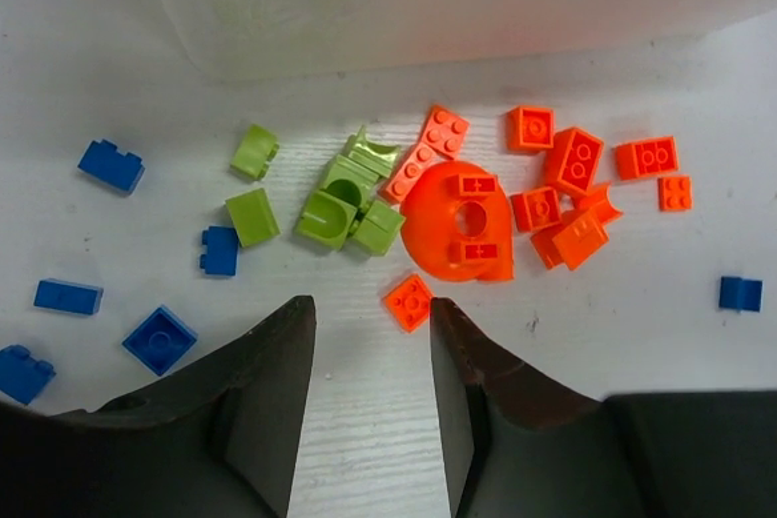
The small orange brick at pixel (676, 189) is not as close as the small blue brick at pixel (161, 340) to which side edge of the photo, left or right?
left
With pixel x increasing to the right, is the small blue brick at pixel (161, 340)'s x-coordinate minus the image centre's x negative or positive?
negative
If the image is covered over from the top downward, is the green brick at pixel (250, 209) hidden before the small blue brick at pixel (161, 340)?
yes
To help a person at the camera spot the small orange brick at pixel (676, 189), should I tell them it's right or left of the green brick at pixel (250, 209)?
right
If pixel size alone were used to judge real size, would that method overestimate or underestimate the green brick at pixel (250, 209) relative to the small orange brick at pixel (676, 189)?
overestimate
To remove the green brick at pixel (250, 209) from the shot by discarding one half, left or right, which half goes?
left
